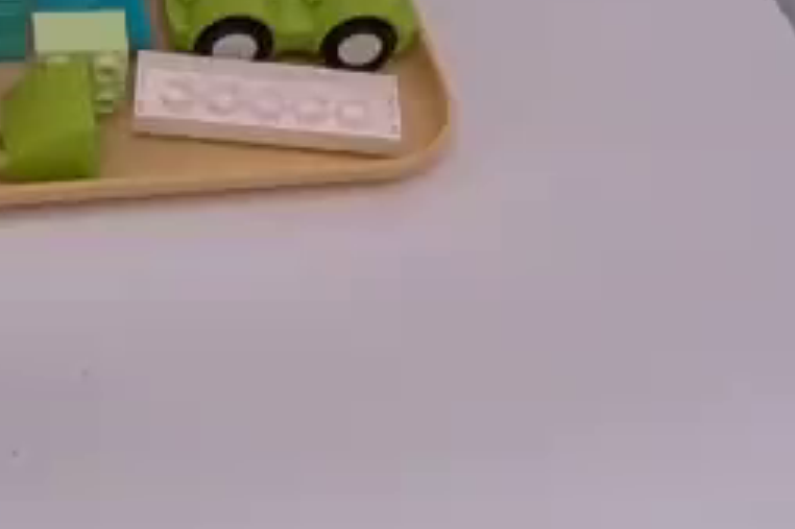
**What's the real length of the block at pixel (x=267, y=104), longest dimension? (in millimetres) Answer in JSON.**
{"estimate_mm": 96}

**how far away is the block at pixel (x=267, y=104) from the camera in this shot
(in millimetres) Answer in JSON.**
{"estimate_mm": 441}

